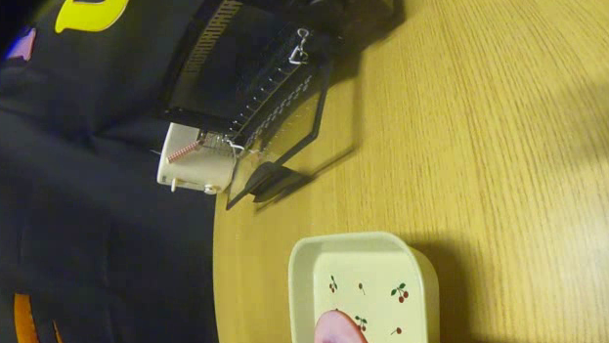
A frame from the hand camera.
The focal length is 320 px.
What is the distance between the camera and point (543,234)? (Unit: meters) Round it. 0.11
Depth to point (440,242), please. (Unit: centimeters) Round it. 16
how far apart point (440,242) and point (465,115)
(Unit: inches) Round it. 4
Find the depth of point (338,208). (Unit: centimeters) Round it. 27
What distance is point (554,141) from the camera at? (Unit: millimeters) 117
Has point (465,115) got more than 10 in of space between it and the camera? No.
